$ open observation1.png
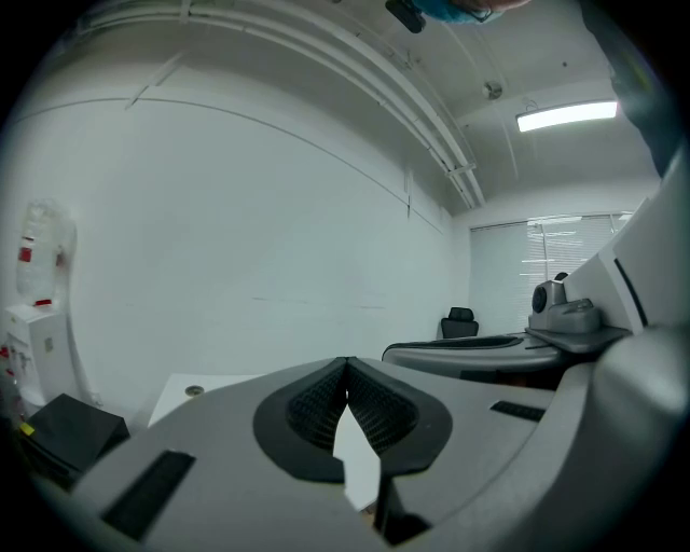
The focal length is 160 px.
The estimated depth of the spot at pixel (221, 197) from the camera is twenty-six inches.
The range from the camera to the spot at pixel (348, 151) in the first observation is forty-five inches.
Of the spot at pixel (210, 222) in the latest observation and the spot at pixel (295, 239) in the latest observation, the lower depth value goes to the spot at pixel (210, 222) in the latest observation.
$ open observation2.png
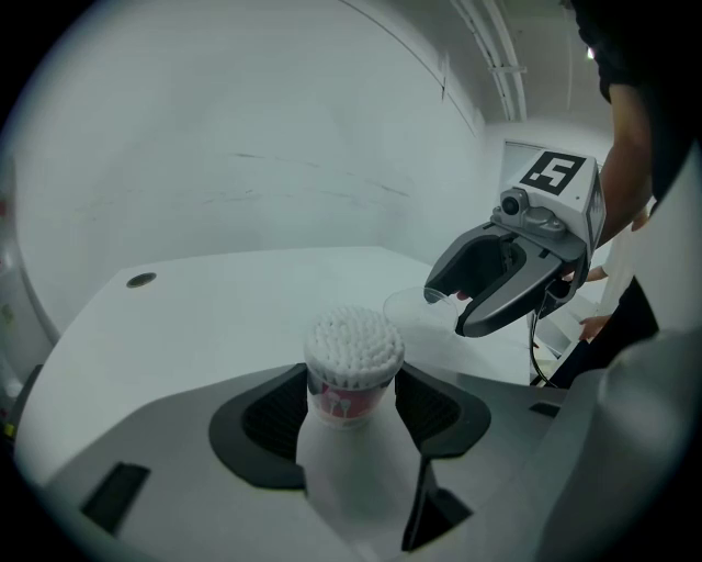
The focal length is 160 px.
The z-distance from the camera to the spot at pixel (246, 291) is ten inches.
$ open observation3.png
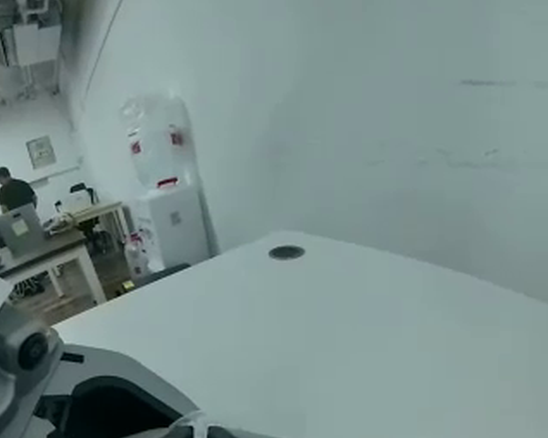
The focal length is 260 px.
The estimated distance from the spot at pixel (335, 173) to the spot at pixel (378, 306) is twenty inches.
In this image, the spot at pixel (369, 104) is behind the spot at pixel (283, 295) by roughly eleven inches.
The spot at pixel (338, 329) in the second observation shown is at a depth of three inches.
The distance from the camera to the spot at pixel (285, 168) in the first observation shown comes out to thirty-three inches.
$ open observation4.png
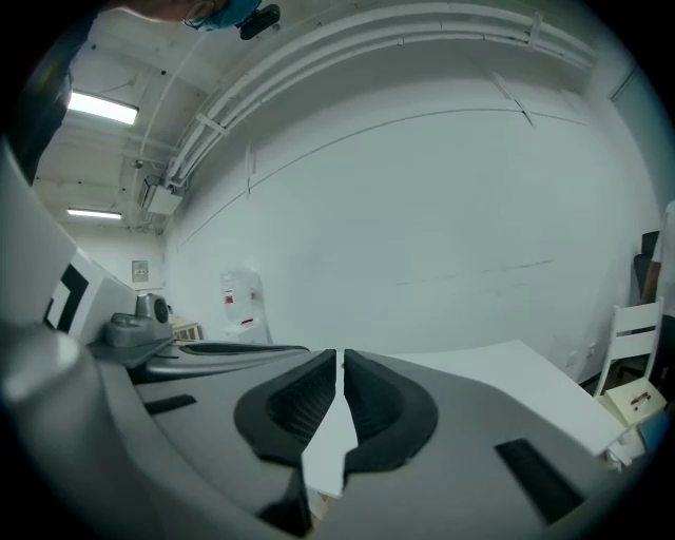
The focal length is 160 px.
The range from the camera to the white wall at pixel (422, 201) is thirty-one inches.
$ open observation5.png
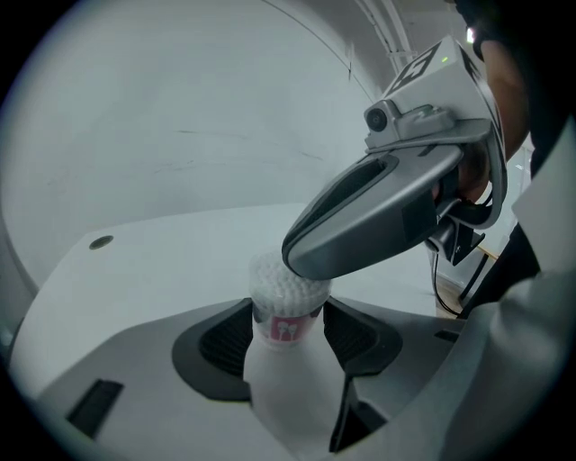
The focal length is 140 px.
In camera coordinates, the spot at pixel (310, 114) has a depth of thirty inches.
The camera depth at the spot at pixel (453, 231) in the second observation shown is fifty-eight inches.
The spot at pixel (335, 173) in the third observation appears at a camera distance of thirty inches.
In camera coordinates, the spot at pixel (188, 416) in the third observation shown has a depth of four inches.
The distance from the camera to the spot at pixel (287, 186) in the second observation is twenty-three inches.
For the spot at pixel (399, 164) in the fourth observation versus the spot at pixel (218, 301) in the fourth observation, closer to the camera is the spot at pixel (399, 164) in the fourth observation.
